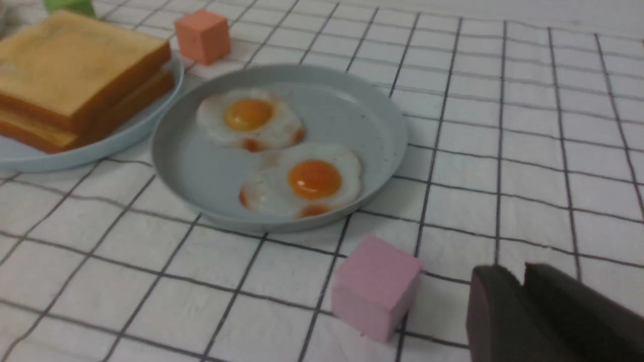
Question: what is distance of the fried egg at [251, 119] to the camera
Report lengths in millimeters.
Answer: 360 millimetres

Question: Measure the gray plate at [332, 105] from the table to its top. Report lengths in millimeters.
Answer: 15 millimetres

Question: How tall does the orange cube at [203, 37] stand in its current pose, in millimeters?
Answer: 34 millimetres

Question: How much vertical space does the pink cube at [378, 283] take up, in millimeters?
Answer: 34 millimetres

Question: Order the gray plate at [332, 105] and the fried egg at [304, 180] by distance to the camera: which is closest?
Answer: the fried egg

